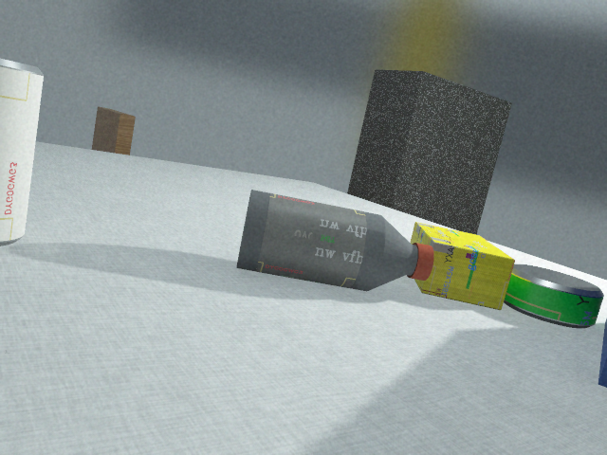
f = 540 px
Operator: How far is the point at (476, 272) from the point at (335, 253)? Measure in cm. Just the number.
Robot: 14.4
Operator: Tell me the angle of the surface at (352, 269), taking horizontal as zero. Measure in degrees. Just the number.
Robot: 72
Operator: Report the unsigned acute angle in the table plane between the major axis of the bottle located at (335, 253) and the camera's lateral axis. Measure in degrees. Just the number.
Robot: 5
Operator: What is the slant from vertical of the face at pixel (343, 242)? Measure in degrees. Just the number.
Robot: 18
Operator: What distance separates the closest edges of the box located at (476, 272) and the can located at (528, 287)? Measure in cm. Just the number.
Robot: 0.8
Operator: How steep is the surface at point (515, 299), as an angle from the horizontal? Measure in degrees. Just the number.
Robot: 90
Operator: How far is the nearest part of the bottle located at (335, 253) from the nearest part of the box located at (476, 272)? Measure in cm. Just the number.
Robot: 1.2
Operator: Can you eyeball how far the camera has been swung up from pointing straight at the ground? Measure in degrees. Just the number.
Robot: 80
